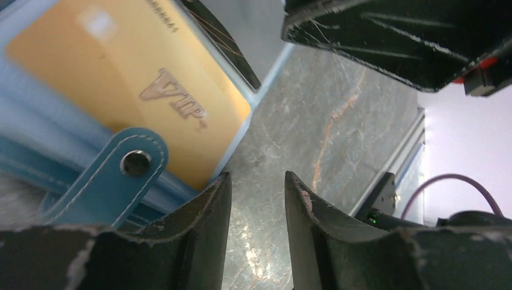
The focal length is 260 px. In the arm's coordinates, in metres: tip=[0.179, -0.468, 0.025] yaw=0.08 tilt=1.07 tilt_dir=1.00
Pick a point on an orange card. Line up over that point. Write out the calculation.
Orange card: at (121, 66)
Spot straight below the gripper: (238, 174)
Error right in the image ≈ -0.069 m
Error up in the image ≈ 0.054 m
Image right, in the arm's axes = (cos(yaw), sin(yaw)) = (cos(0.08), sin(0.08)) = (0.997, 0.080)
Image up, in the arm's axes = (-sin(yaw), cos(yaw)) = (-0.080, 0.997)
Move = error right * image right + error up * image up = -0.069 * (0.997, 0.080) + 0.054 * (-0.080, 0.997) = (-0.073, 0.048) m
Target = tip + move = (0.179, -0.468) + (-0.073, 0.048) = (0.106, -0.420) m
Distance to move = sqrt((-0.073)^2 + 0.048^2) = 0.087 m
Already lined up (within 0.02 m)? 0.087 >= 0.02, so no
